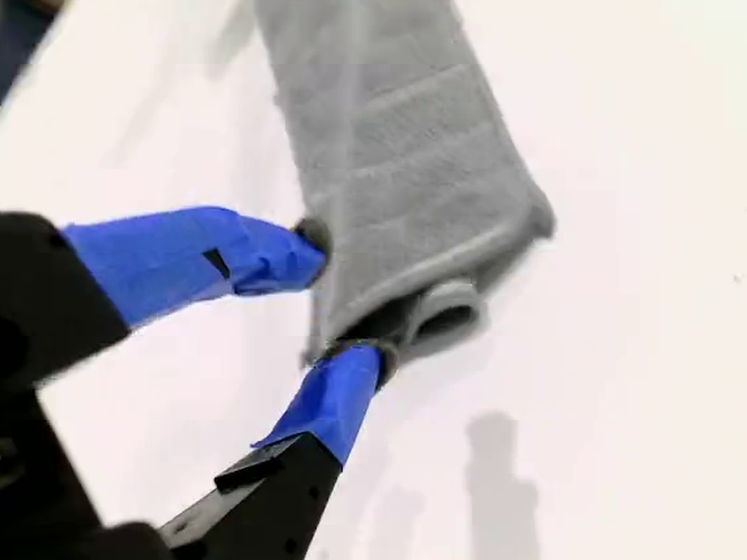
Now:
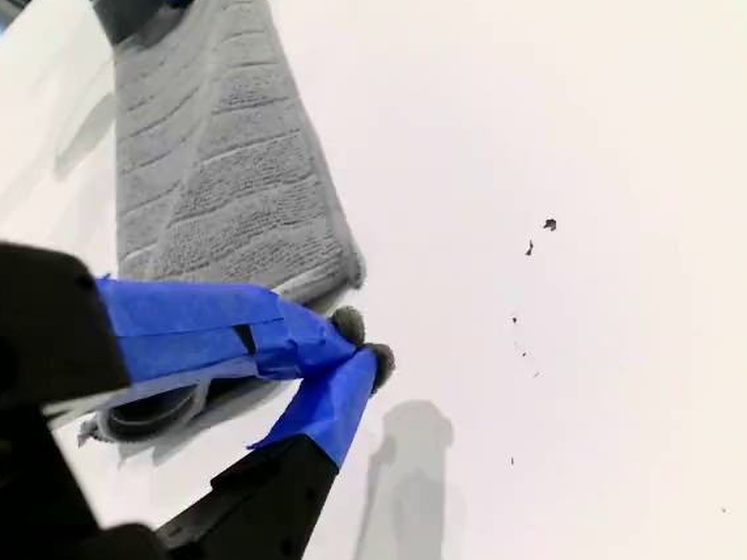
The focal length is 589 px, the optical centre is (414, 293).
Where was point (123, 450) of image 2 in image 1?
hidden
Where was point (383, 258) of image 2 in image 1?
[578, 208]
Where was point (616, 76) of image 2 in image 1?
out of view
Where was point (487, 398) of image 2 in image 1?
[700, 355]
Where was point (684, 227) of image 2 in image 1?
out of view
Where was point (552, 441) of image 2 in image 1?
out of view
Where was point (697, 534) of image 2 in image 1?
out of view
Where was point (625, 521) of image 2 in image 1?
out of view
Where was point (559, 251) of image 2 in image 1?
out of view
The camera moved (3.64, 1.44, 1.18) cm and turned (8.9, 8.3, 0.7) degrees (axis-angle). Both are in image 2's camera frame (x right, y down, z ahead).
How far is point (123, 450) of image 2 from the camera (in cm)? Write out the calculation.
Match in image 1: hidden, so can't triangulate
Depth by eye ≈ 23.2 cm
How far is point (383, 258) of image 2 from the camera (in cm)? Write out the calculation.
Match in image 1: (578, 208)
Lens distortion: small
Without the rotation = (578, 208) rotated by (-8.9, -8.3, -0.7) degrees = (487, 300)
Disparity in x = 487 − 383 = 104 px
Pixels from centre = 487 − 414 = 73 px
Depth = (focal length × move right − pixels from centre × move ahead) ÷ disparity = (589 × 3.64 − 73 × 1.18) ÷ 104 = (2143.96 − 86.14) ÷ 104 = 2057.82 ÷ 104 = 19.8 cm
